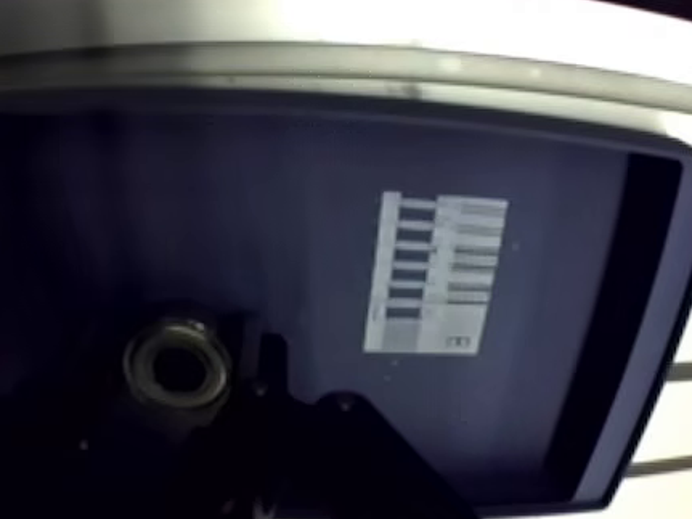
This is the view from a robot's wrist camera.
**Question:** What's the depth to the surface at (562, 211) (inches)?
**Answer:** approximately 6.7 inches

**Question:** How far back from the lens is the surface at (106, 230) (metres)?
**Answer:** approximately 0.162 metres

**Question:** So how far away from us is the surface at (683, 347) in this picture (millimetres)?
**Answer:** approximately 203 millimetres

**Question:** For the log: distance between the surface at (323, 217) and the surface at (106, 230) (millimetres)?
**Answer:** approximately 60 millimetres

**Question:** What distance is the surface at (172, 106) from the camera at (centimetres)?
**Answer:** approximately 12.9 centimetres

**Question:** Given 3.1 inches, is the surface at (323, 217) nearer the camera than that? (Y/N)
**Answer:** N

